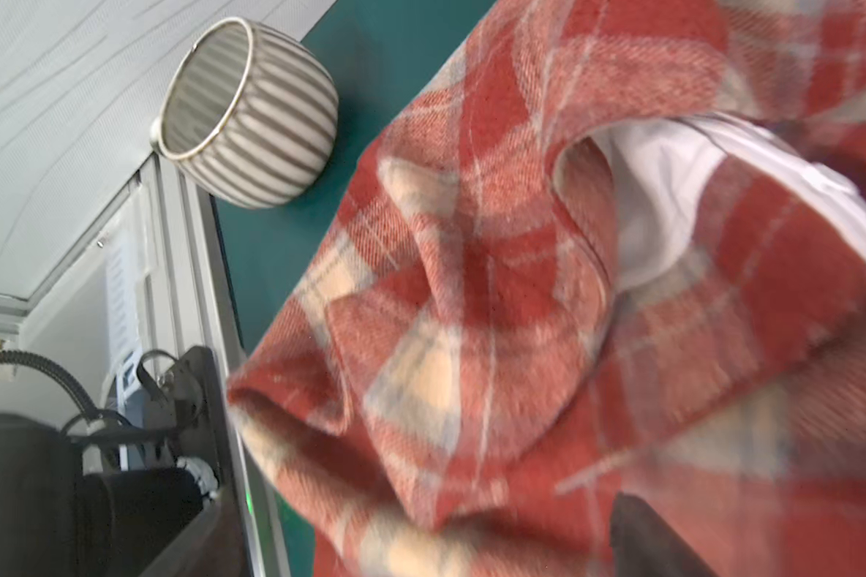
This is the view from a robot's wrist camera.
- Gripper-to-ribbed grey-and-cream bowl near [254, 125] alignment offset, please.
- 3.4 inches to the left and 1.0 inches up
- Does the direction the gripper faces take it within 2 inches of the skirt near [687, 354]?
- No
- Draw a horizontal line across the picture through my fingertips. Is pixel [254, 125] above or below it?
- Above
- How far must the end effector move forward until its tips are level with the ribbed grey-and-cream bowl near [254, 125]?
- Around 8.3 inches
